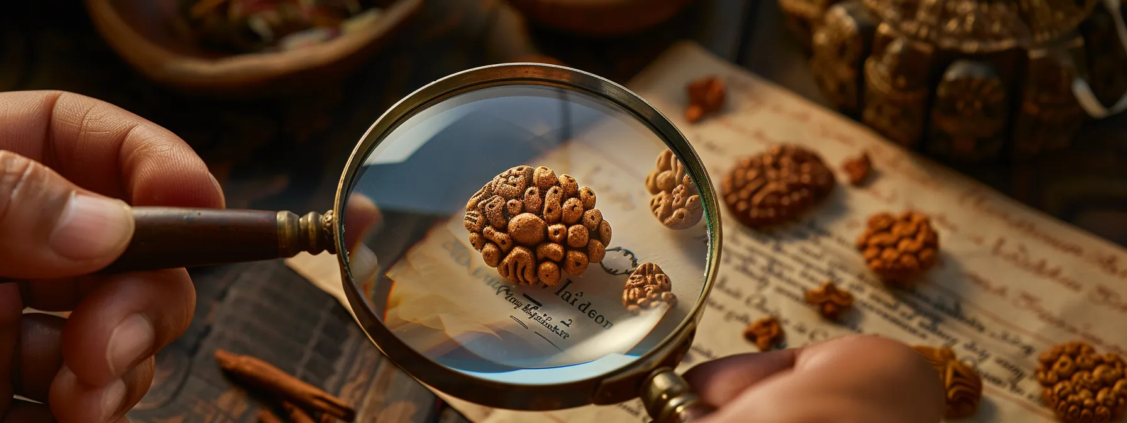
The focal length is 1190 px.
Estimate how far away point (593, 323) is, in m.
0.236
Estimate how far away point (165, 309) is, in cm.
25.5
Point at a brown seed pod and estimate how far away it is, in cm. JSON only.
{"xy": [536, 226], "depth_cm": 23.1}
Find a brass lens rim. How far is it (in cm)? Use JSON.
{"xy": [503, 388], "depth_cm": 23.0}
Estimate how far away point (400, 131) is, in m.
0.244
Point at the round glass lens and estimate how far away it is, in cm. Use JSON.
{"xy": [529, 236], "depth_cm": 23.1}
